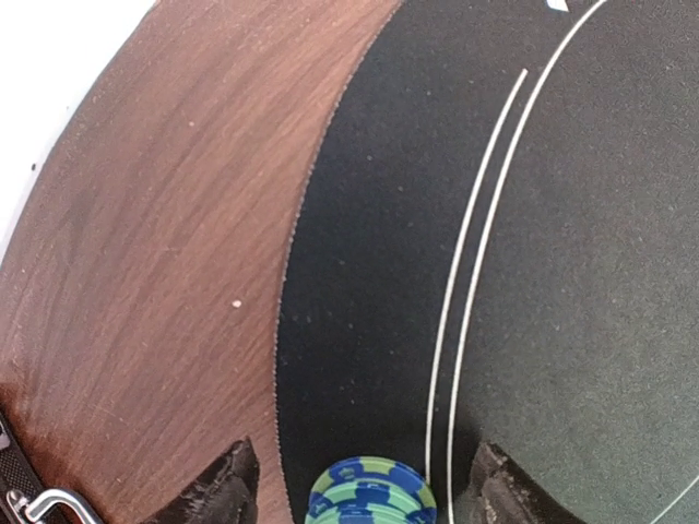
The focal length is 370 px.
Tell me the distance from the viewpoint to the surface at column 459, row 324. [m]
0.097 m.
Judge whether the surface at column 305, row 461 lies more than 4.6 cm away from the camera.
Yes.
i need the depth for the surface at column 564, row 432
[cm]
9.0 cm.
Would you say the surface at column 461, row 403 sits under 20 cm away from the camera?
Yes.
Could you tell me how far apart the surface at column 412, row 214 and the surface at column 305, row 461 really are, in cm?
8.1 cm.
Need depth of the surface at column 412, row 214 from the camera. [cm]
9.9 cm.
